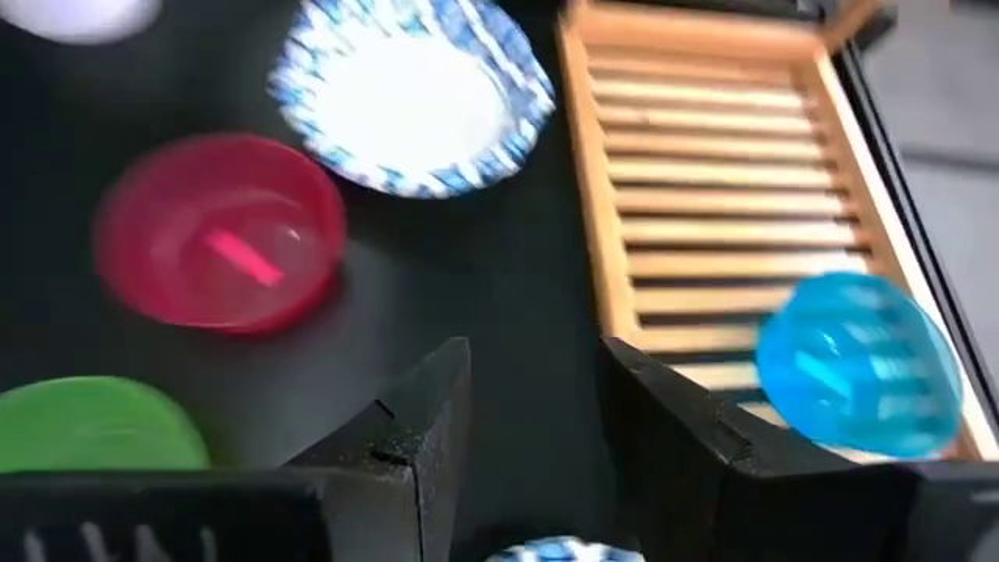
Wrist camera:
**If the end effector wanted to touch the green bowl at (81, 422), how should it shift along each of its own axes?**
left: 21.6 centimetres, down: 9.6 centimetres, forward: 11.3 centimetres

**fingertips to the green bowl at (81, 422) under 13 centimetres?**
no

